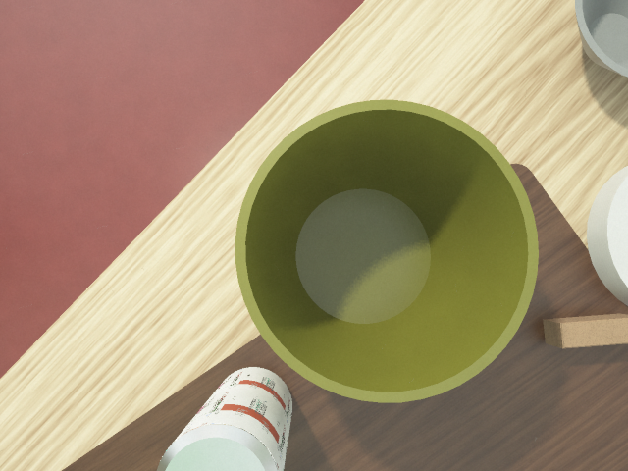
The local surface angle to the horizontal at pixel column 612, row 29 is 0°.
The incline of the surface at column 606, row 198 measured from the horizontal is 90°.
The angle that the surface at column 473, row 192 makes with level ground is 83°.
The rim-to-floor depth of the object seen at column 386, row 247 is 4.3 inches.
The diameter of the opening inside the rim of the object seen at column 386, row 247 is 5.3 inches.
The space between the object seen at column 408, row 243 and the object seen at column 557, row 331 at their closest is 2.8 inches.
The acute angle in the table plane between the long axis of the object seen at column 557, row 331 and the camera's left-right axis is 4°.
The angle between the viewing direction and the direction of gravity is 4°.
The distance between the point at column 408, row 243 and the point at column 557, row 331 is 4.4 inches.
